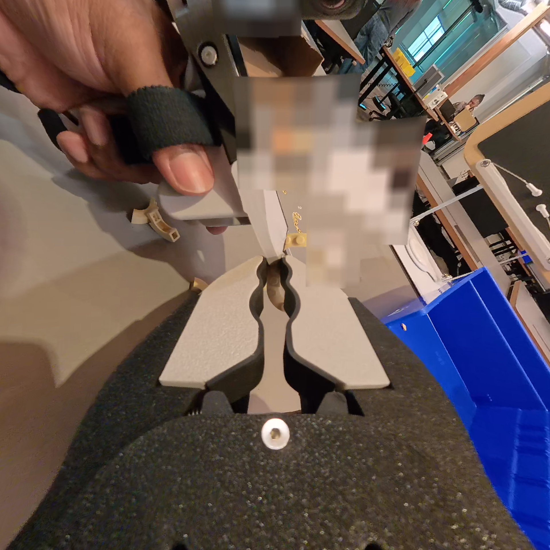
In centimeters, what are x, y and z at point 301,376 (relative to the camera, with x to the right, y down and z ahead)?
(0.8, 3.1, 7.1)

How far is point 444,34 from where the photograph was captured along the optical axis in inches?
182.97

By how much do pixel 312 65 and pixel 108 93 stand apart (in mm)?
413

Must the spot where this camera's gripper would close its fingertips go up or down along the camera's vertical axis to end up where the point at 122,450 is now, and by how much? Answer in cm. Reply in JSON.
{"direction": "down", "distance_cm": 4.8}

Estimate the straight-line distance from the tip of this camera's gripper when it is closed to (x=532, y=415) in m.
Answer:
0.425

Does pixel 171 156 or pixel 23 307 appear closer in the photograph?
pixel 171 156

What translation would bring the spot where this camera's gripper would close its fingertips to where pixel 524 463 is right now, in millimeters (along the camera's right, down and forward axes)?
(267, 211, 103)

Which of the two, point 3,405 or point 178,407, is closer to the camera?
point 178,407

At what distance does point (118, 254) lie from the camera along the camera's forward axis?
15.9cm

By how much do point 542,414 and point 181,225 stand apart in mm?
498

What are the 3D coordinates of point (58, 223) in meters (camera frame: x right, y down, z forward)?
(-0.137, -0.033, 0.146)

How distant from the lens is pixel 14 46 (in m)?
0.096

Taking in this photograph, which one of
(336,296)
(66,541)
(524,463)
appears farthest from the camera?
(524,463)

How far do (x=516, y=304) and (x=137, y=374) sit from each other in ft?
5.989

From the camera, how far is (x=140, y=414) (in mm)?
56

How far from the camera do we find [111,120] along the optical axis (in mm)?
117

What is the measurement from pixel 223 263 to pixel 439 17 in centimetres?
770.6

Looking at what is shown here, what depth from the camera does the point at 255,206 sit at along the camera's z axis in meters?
0.111

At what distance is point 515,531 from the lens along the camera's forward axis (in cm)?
4.1

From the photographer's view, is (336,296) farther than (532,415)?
No

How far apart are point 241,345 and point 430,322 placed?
1.382 ft

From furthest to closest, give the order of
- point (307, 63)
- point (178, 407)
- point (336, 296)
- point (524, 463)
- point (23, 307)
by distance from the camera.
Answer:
point (307, 63) → point (524, 463) → point (23, 307) → point (336, 296) → point (178, 407)

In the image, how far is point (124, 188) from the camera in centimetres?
18.1

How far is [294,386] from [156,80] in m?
0.129

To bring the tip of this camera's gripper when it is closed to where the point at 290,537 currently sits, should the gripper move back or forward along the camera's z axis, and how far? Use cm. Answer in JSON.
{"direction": "back", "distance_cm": 10.7}

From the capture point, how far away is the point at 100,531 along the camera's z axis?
0.038 meters

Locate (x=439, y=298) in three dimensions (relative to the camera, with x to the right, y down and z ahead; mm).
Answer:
(132, 19, 185)
